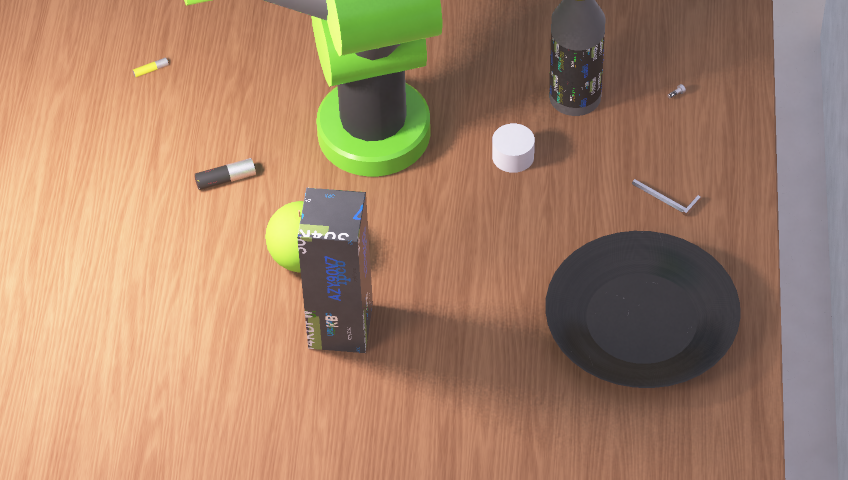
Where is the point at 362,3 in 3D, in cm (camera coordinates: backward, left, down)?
(-263.8, 6.5, -25.1)

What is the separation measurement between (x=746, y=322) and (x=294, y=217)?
52.4 cm

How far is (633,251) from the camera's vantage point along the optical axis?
2850mm

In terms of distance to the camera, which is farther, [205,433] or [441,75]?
[441,75]

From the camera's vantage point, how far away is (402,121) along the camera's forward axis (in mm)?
2937

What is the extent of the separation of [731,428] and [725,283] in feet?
0.600

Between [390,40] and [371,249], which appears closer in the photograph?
[390,40]

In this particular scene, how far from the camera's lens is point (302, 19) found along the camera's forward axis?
3.102 metres

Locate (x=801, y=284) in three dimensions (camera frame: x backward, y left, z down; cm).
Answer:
(-381.0, -57.9, 6.8)

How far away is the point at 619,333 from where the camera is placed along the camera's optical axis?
279.3 cm

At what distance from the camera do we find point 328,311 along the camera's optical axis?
8.962 ft

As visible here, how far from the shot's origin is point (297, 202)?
283.5 centimetres

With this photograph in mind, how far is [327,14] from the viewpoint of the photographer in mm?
2716

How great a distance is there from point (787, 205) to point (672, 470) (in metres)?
1.293

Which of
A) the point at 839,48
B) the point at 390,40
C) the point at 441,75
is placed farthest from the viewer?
the point at 839,48

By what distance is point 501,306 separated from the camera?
111.19 inches

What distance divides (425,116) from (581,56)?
0.655 feet
